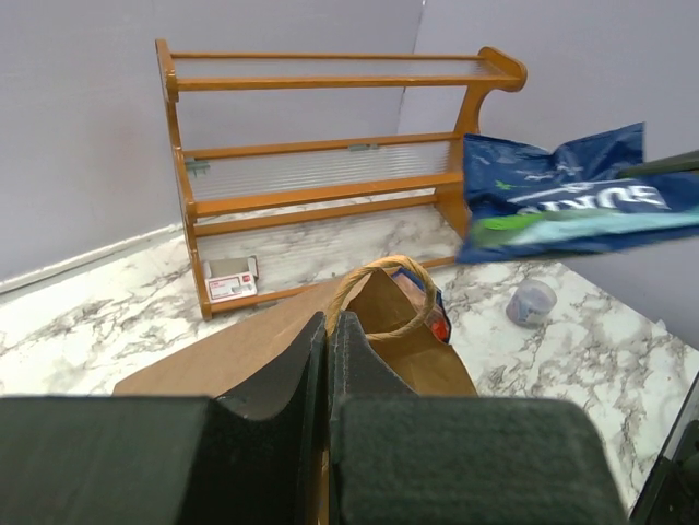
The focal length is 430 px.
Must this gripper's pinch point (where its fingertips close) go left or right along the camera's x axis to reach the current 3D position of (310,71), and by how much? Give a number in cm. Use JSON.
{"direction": "left", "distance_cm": 4.7}

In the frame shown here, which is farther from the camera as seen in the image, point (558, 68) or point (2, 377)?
point (558, 68)

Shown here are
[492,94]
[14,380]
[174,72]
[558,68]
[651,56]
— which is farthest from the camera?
[492,94]

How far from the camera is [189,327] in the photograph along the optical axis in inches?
22.70

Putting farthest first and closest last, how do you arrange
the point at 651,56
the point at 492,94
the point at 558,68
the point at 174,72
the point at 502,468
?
the point at 492,94 → the point at 558,68 → the point at 651,56 → the point at 174,72 → the point at 502,468

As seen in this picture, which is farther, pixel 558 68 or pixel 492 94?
pixel 492 94

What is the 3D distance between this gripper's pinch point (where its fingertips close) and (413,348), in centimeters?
21.4

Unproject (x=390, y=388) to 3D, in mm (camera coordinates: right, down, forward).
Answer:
(7, 22, 80)

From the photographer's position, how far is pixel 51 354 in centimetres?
51.8

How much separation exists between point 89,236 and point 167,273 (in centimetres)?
13.1

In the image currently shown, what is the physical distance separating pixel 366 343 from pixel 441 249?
2.251 ft

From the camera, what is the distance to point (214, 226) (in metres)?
0.70

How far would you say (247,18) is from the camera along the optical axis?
0.61 m

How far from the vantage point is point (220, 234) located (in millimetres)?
706

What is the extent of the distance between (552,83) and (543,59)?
0.04m

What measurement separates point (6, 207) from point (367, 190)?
0.47m

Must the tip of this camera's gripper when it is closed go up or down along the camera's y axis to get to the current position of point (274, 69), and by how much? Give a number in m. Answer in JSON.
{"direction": "up", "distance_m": 0.264}

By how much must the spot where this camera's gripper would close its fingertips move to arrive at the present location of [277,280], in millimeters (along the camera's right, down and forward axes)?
(-109, 0, 511)

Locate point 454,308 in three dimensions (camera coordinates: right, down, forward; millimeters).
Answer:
(160, 64, 676)

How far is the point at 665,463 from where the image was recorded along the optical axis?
53.4cm

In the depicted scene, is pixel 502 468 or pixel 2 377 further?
pixel 2 377

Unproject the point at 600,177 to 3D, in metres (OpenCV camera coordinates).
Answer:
(0.163, -0.060, 0.281)

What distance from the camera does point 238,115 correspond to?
696mm

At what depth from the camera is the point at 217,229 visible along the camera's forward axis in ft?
2.30

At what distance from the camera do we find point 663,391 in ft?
2.03

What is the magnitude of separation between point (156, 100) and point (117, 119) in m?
0.06

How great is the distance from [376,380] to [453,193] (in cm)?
76.6
